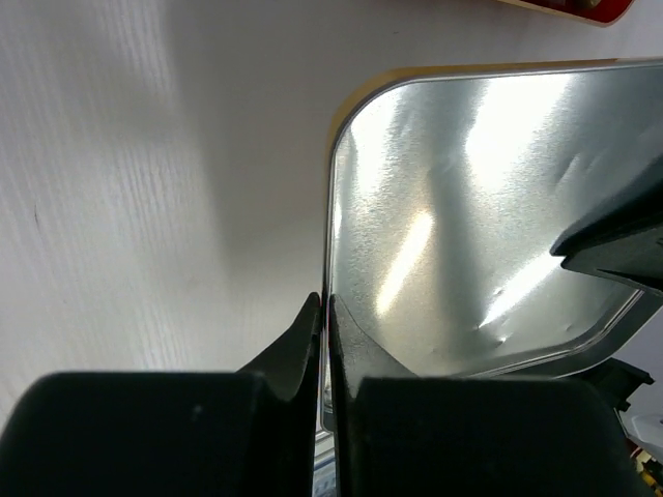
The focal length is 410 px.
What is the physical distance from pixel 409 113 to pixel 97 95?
0.13 meters

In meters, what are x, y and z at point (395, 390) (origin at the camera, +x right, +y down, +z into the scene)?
(0.005, 0.012, 0.033)

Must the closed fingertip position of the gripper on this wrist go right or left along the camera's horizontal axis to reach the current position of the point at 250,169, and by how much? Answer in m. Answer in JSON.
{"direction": "left", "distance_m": 0.042}

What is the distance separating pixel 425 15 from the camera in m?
0.23

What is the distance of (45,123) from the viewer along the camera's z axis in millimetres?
163

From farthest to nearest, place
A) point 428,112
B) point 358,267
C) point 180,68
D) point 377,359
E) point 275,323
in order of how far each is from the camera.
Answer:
point 275,323, point 180,68, point 358,267, point 428,112, point 377,359

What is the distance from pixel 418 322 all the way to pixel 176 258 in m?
0.14

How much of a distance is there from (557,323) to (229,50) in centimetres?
21.9

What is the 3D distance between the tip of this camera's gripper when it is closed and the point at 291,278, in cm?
13.4

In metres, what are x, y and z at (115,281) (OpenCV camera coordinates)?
(-0.114, 0.016, 0.213)

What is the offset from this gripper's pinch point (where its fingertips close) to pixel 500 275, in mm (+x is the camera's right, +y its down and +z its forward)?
(79, -7, 33)

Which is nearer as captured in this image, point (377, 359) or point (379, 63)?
point (377, 359)

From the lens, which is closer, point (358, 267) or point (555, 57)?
point (358, 267)

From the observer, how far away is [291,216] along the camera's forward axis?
254 millimetres

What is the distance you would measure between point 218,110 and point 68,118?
0.06 metres

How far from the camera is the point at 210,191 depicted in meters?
0.22

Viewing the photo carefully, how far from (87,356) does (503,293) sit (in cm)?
22.5

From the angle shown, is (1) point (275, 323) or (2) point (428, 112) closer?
(2) point (428, 112)

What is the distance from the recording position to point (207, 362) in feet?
0.92

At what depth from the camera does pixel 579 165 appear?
151mm

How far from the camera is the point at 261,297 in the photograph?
10.82 inches

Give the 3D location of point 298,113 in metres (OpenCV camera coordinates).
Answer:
(-0.018, -0.074, 0.220)

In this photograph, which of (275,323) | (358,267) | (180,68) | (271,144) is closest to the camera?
(358,267)

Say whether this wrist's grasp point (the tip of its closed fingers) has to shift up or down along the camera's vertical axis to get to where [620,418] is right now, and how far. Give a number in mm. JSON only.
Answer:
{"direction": "down", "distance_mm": 189}

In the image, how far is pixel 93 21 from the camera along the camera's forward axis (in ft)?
0.51

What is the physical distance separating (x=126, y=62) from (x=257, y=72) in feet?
0.19

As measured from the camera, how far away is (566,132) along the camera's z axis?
14.0 cm
